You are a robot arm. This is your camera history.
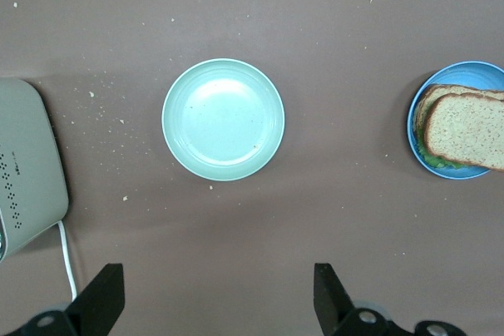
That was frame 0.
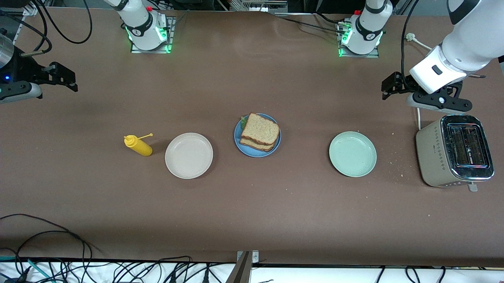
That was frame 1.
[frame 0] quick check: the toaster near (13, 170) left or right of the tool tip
left
